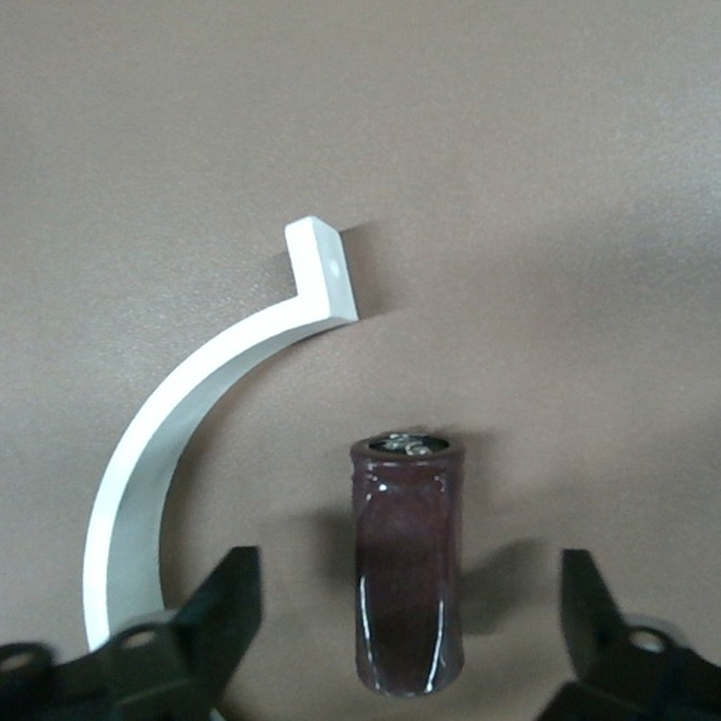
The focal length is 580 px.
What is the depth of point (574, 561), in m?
0.144
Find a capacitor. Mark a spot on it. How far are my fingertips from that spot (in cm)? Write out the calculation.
Where the fingertips would meet: at (409, 586), depth: about 16.4 cm
Capacitor: at (407, 559), depth: about 14.4 cm
Ahead = object depth - fingertip depth = 14.4 - 16.4 = -2.0 cm
Right of the fingertips: about 0.1 cm
Down from the fingertips: about -1.4 cm
Total distance = sqrt(ahead^2 + right^2 + down^2) = sqrt((-2.0)^2 + 0.1^2 + (-1.4)^2) = 2.4 cm
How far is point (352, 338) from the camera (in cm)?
16.5
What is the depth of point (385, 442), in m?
0.158
